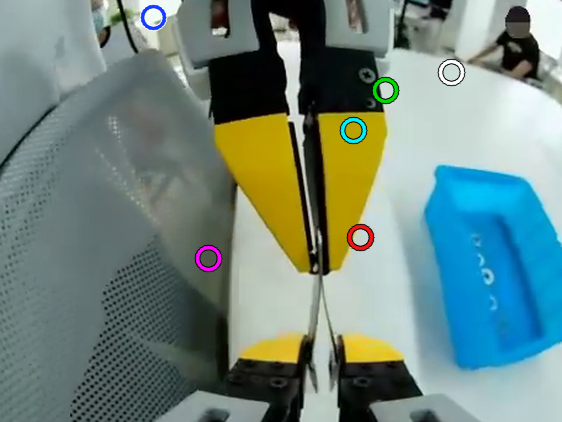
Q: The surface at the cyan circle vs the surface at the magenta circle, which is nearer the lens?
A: The closer one is the surface at the cyan circle.
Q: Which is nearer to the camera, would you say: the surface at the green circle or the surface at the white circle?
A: the surface at the green circle
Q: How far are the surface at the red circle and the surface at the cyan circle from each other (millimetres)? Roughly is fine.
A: 159 millimeters or so.
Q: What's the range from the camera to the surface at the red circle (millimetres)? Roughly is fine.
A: Around 214 millimeters.
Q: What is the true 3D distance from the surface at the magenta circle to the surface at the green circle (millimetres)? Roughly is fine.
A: It's about 399 millimeters.
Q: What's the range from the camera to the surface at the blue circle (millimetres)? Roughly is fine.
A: It's roughly 2610 millimeters from the lens.
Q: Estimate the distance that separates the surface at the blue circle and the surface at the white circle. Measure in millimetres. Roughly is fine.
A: The distance is about 3906 millimeters.
